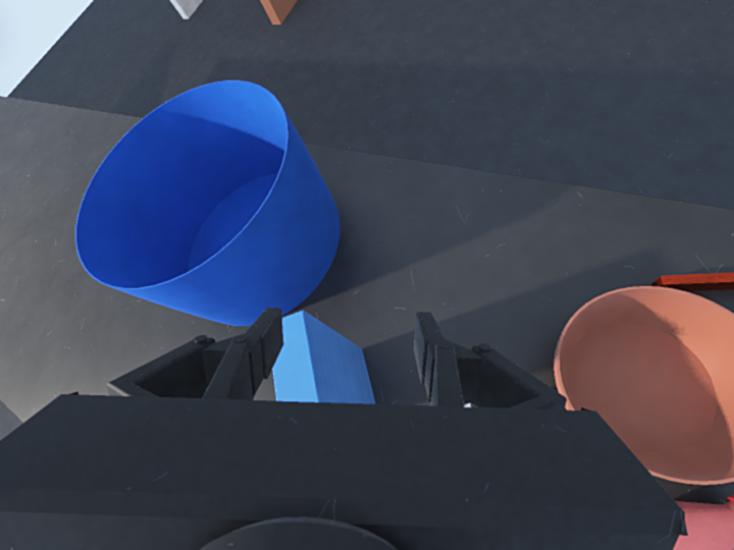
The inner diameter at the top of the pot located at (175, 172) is 25.0 centimetres.
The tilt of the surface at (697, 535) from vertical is 53 degrees.
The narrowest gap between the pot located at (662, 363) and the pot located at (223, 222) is 25.0 centimetres.
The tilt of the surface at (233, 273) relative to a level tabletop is 88 degrees.
